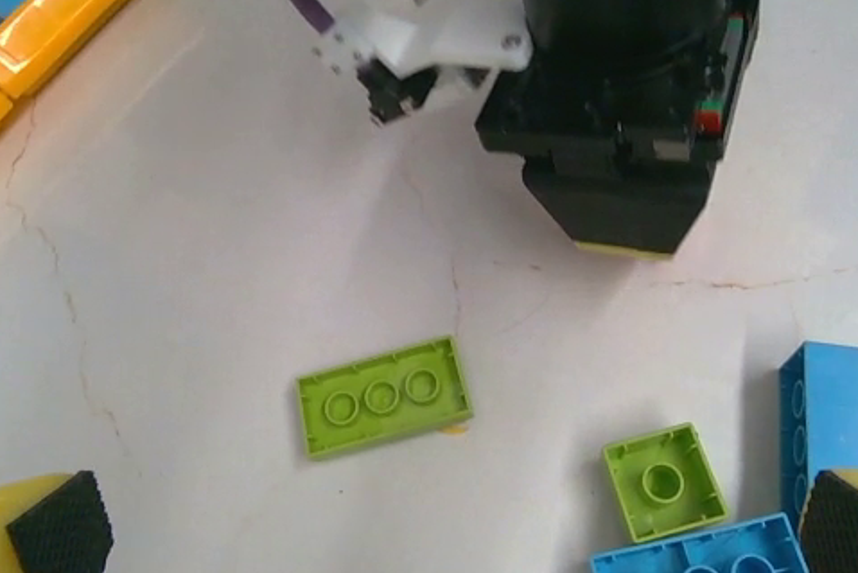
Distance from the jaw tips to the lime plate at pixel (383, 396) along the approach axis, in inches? That'd be 6.0 in.
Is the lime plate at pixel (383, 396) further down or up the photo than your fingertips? In the photo, the lime plate at pixel (383, 396) appears further up.
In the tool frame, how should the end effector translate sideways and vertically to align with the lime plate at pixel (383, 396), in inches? You'd move 0.9 in left and 3.9 in down.
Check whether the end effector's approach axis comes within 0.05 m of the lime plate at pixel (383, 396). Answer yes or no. no
